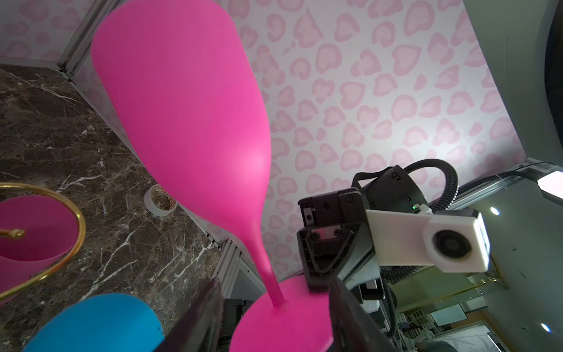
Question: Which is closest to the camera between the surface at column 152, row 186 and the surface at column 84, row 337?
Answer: The surface at column 84, row 337

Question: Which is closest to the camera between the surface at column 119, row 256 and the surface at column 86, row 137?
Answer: The surface at column 119, row 256

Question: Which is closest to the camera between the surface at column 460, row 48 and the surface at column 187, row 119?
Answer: The surface at column 187, row 119

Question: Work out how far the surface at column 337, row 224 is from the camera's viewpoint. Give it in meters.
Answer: 0.189 m

